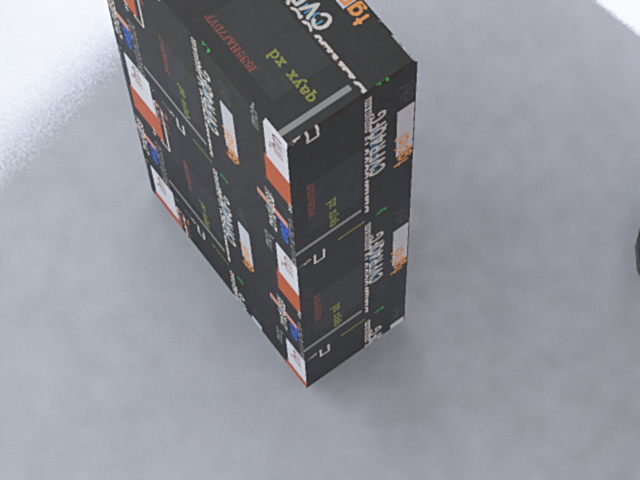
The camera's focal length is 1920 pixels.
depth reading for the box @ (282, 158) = 45.1 cm.
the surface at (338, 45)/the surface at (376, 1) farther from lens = The surface at (376, 1).
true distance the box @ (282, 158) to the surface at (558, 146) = 19.8 cm.
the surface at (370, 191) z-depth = 49.8 cm.
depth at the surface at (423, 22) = 64.8 cm.
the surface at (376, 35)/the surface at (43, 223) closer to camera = The surface at (376, 35).
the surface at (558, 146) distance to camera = 62.9 cm.
